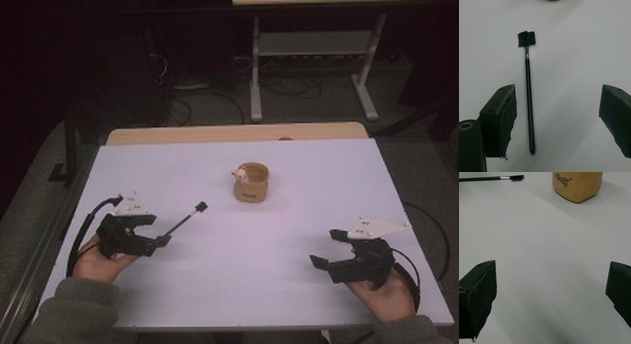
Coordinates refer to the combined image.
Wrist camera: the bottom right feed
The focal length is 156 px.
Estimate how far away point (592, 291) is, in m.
0.166
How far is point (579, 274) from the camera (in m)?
0.180
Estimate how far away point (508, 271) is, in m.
0.190
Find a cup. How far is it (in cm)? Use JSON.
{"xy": [578, 186], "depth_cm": 23.8}
